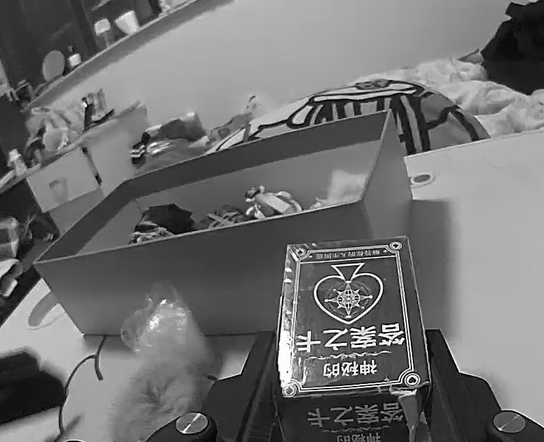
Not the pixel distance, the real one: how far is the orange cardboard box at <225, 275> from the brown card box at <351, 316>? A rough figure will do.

0.1m

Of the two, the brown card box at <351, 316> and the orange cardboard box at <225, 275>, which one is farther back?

The orange cardboard box

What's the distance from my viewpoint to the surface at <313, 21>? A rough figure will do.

1.4m

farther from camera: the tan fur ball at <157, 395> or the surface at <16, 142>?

The surface at <16, 142>

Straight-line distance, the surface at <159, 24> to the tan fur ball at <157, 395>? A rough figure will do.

1.7m

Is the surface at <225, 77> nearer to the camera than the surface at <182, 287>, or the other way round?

The surface at <182, 287>

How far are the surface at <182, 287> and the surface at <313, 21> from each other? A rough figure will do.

1.4m

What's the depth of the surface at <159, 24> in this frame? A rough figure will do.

1.5m

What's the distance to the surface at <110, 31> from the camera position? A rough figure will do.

1.6m

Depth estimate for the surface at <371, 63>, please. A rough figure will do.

1.4m

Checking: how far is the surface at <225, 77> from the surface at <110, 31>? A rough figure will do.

0.6m

